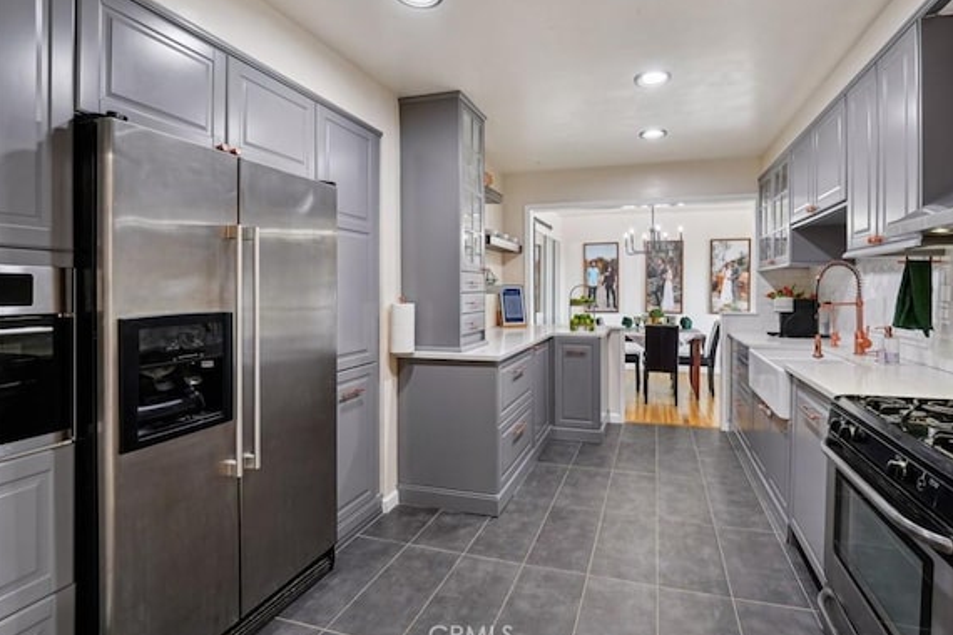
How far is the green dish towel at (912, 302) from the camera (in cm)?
219.7
